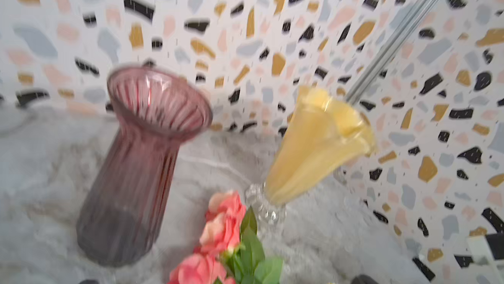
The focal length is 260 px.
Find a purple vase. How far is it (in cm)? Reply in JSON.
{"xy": [115, 221], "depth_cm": 28.4}
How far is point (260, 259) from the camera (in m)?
0.37
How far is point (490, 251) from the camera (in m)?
0.32
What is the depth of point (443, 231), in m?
0.63
